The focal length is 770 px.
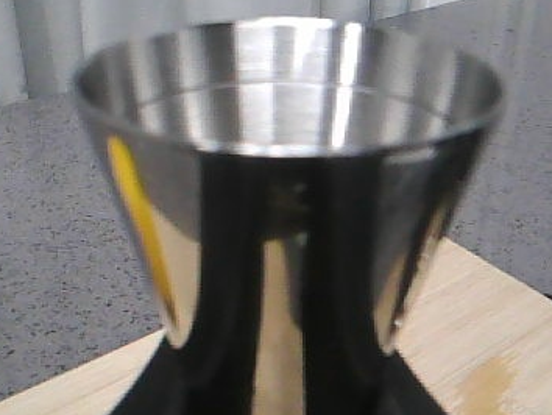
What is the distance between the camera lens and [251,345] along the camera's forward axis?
0.078 metres

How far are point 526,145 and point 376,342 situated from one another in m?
0.487

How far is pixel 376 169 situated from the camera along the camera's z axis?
6.2 centimetres

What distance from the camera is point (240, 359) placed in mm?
81

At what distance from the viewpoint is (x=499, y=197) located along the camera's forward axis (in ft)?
1.561

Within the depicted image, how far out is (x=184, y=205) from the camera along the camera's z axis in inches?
2.66

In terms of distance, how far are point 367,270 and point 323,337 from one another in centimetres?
1.0

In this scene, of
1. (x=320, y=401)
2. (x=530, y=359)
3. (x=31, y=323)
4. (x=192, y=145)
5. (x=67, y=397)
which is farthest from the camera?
(x=31, y=323)

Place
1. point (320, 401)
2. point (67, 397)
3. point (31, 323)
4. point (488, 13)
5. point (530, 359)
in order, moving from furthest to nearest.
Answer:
point (488, 13) → point (31, 323) → point (530, 359) → point (67, 397) → point (320, 401)

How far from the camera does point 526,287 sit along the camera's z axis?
369 mm

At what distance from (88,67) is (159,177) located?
2.3 cm

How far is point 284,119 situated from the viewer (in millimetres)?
104

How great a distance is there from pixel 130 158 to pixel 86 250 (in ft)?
1.195

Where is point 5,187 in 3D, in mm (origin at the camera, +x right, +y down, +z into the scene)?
(-167, -12, 478)

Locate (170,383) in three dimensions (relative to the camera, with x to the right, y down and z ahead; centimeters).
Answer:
(-1.3, 2.1, 9.4)

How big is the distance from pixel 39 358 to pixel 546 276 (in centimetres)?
25.5

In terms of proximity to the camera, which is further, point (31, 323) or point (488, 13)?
point (488, 13)

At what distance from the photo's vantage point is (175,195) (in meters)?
0.068

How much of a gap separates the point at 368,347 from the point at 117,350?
0.263 m

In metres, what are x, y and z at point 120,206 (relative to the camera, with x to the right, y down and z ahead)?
(-0.016, 0.000, 0.078)

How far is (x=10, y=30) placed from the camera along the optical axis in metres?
0.559

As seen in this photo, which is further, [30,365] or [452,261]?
[452,261]

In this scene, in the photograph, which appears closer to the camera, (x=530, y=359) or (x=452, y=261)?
(x=530, y=359)
